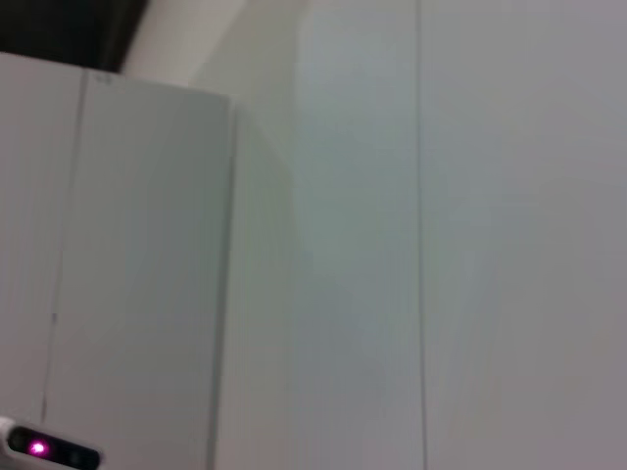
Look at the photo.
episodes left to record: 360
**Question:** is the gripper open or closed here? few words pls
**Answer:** can't tell, no jaws visible

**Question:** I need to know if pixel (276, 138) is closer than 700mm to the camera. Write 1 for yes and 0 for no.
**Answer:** 0

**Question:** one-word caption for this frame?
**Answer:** Panels

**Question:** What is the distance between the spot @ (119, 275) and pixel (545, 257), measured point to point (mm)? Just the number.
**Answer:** 868

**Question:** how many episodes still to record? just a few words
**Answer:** 360 episodes

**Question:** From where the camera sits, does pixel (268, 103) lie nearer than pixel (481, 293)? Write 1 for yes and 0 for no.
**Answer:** 0

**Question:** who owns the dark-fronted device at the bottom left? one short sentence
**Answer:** I can't tell who owns it from a photo.

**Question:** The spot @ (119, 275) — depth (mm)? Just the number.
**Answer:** 1148

